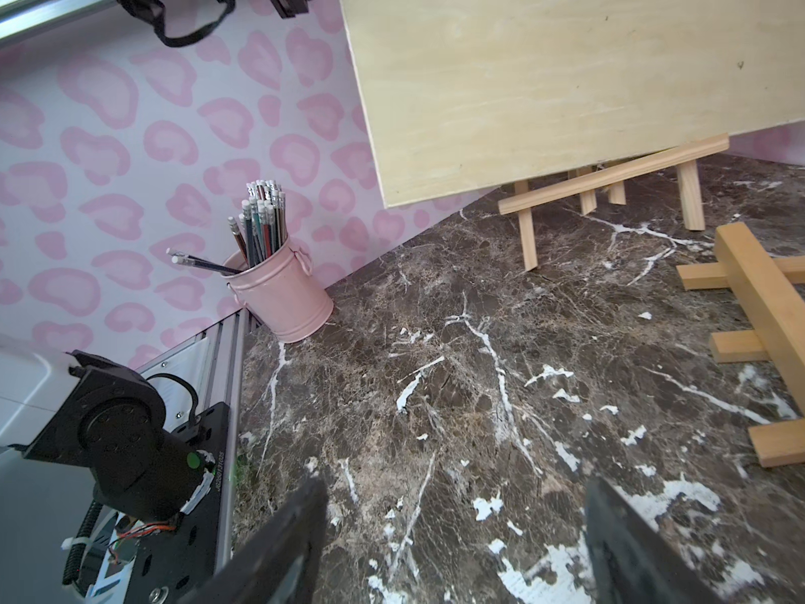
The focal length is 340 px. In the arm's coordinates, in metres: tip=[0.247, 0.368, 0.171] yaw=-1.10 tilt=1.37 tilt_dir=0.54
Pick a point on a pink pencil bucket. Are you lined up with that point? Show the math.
Pink pencil bucket: at (278, 290)
Going straight down, the gripper lands: below the image
Offset right in the image ≈ -0.260 m
Offset up in the image ≈ 0.297 m
Image right, in the arm's axes = (cos(yaw), sin(yaw)) = (cos(-1.10), sin(-1.10)) = (0.454, -0.891)
Image up, in the arm's axes = (-sin(yaw), cos(yaw)) = (0.891, 0.454)
Move = offset right × image right + offset up × image up = -0.260 × (0.454, -0.891) + 0.297 × (0.891, 0.454) = (0.147, 0.366) m
Goal = tip + move = (0.247, 0.368) + (0.147, 0.366) = (0.394, 0.734) m
Length of the move = √(0.147² + 0.366²) = 0.394 m
Lined up (within 0.02 m)? 0.394 ≥ 0.02, so no
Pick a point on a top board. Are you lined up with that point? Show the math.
Top board: at (506, 91)
Going straight down, the gripper lands: below the image
Offset right in the image ≈ 0.062 m
Offset up in the image ≈ 0.333 m
Image right, in the arm's axes = (cos(yaw), sin(yaw)) = (cos(-1.10), sin(-1.10)) = (0.454, -0.891)
Image up, in the arm's axes = (-sin(yaw), cos(yaw)) = (0.891, 0.454)
Move = offset right × image right + offset up × image up = 0.062 × (0.454, -0.891) + 0.333 × (0.891, 0.454) = (0.325, 0.096) m
Goal = tip + move = (0.247, 0.368) + (0.325, 0.096) = (0.572, 0.464) m
Length of the move = √(0.325² + 0.096²) = 0.339 m
Lined up (within 0.02 m)? 0.339 ≥ 0.02, so no
